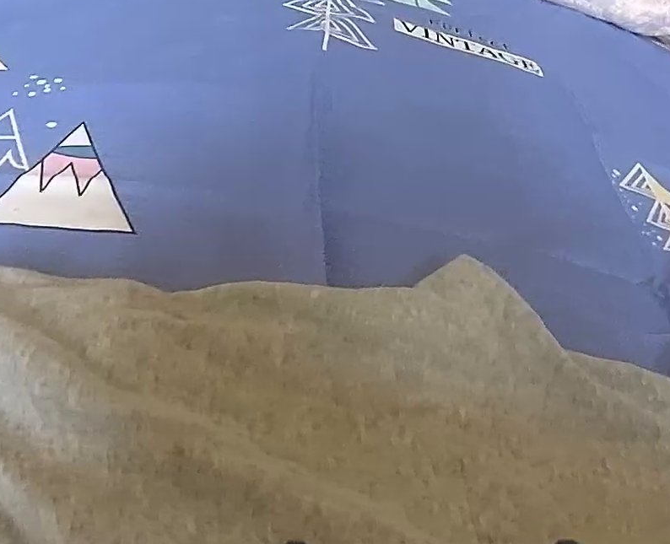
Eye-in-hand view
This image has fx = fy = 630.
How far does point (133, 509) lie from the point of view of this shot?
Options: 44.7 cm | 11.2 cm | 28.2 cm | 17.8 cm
17.8 cm
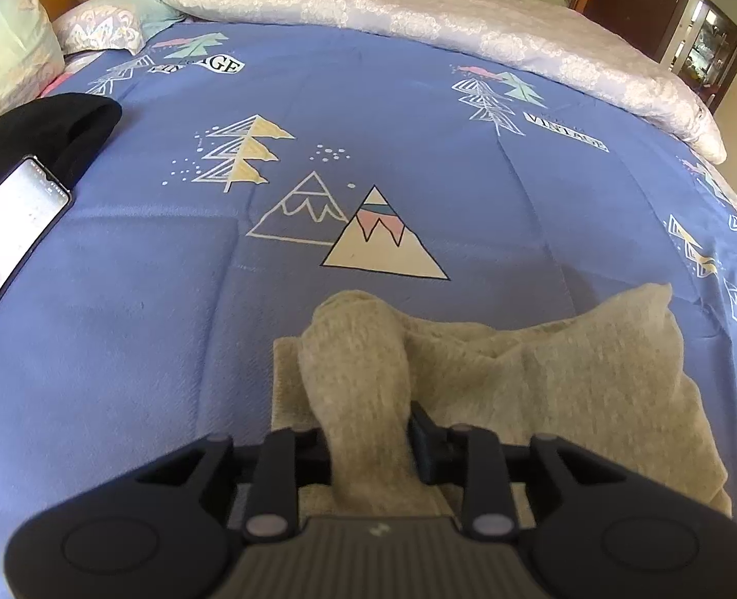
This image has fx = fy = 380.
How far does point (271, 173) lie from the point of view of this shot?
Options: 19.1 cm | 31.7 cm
31.7 cm
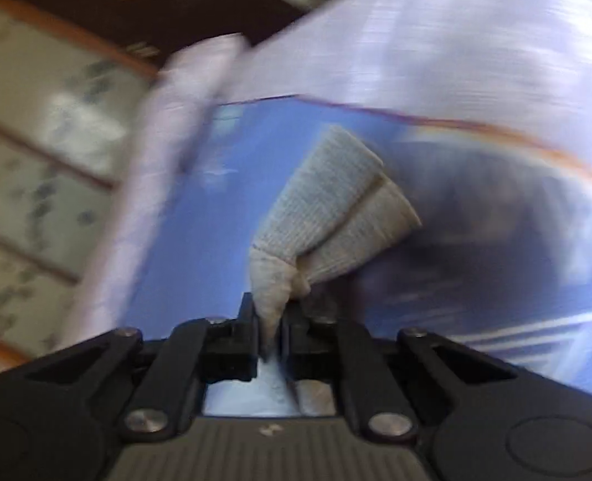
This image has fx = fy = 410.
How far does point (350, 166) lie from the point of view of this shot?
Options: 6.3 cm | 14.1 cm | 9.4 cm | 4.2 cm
14.1 cm
